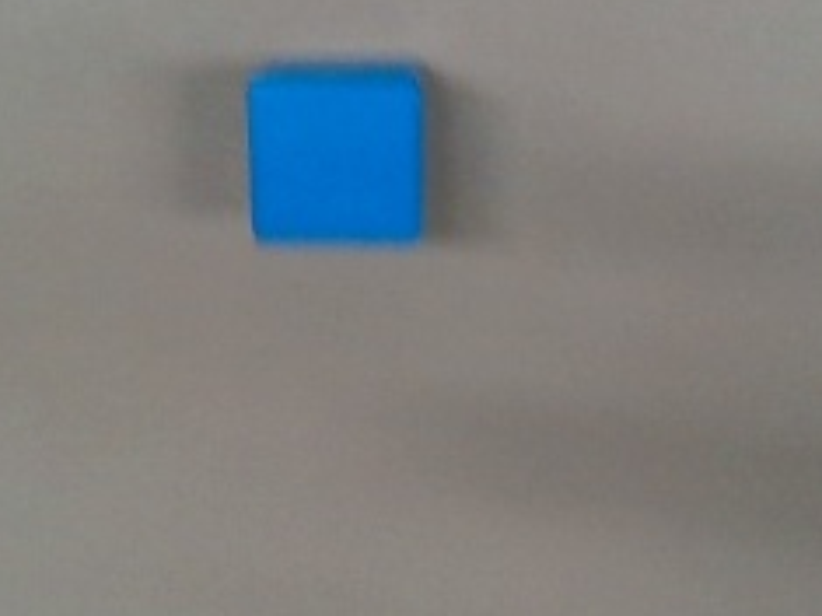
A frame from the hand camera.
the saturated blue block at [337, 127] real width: 51 millimeters
